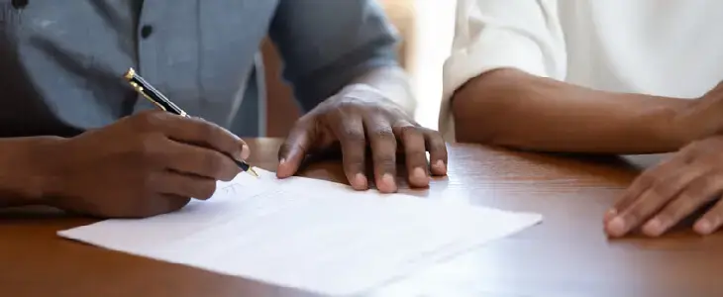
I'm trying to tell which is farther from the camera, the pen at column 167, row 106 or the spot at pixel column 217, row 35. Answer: The spot at pixel column 217, row 35 is deeper.
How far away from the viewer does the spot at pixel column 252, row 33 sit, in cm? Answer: Around 149.0 centimetres.
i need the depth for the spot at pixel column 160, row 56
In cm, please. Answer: 138.7 centimetres or so.
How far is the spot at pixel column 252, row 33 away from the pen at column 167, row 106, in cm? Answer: Straight line: 49.2 centimetres.
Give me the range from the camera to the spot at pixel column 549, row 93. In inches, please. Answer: The camera is 47.3 inches from the spot at pixel column 549, row 93.
